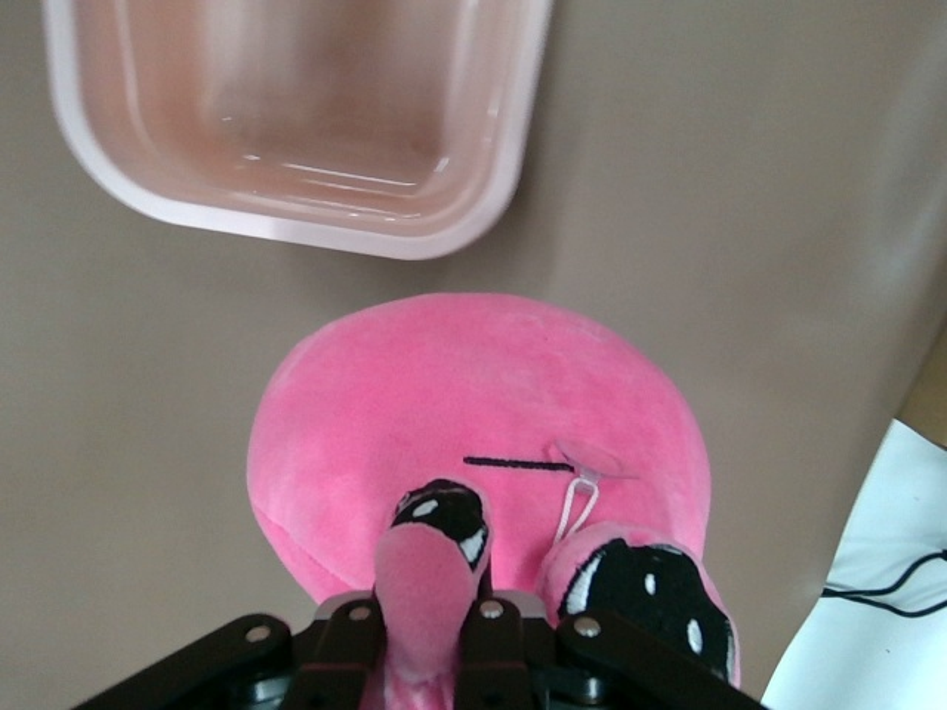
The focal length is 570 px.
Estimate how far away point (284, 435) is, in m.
0.211
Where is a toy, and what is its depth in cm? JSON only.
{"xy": [438, 432], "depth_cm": 19.2}
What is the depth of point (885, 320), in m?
0.512
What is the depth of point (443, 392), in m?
0.199
